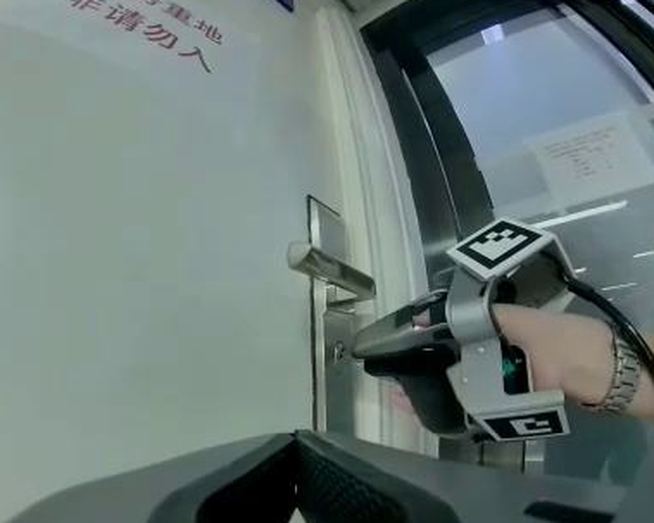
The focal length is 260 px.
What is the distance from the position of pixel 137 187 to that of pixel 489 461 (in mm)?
809

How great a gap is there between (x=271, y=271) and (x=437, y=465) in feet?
0.703

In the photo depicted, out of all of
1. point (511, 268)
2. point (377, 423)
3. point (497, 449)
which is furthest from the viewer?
point (497, 449)

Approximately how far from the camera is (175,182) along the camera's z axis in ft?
0.631

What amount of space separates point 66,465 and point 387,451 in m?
0.170

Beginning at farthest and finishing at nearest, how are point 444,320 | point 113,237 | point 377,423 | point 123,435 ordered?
point 377,423 → point 444,320 → point 113,237 → point 123,435

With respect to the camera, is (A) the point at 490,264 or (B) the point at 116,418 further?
(A) the point at 490,264

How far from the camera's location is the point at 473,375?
5.69 inches

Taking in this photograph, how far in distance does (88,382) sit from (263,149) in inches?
11.24

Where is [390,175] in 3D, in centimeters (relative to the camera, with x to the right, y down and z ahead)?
(12.1, -16.3, 49.3)

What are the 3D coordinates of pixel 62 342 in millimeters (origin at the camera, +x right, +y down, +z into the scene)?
(-148, 40, 98)

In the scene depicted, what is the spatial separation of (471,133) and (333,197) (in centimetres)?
66.1

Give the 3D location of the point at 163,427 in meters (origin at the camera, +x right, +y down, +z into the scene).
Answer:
(-0.107, 0.107, 0.127)

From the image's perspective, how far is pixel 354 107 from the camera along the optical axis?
20.12 inches

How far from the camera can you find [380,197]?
443 mm

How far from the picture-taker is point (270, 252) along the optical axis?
0.846 ft

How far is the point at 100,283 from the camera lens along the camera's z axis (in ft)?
0.416

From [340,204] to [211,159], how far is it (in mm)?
218

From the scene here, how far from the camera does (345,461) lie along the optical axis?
2.76 inches

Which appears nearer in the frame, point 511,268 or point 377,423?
point 511,268

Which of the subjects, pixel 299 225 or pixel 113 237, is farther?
pixel 299 225

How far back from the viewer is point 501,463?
17.91 inches

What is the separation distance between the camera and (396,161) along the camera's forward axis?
0.569 metres
